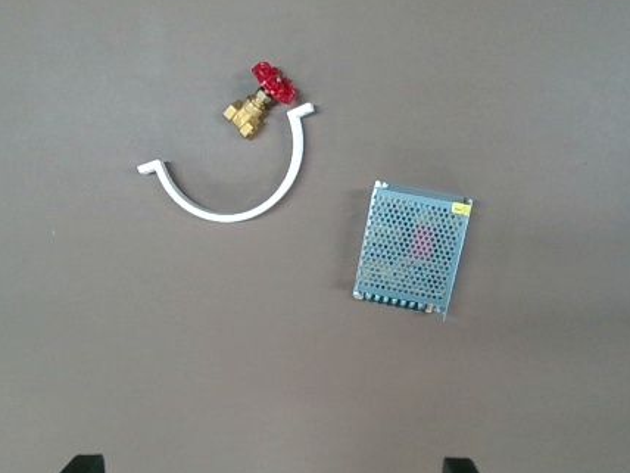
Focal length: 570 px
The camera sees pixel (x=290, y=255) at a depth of 63.7cm.
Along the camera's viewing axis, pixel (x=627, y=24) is 58.0cm out.
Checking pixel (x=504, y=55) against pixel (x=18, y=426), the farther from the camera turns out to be pixel (x=18, y=426).
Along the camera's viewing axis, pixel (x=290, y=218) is 63.2cm out.
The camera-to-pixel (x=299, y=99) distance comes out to 61.5cm.
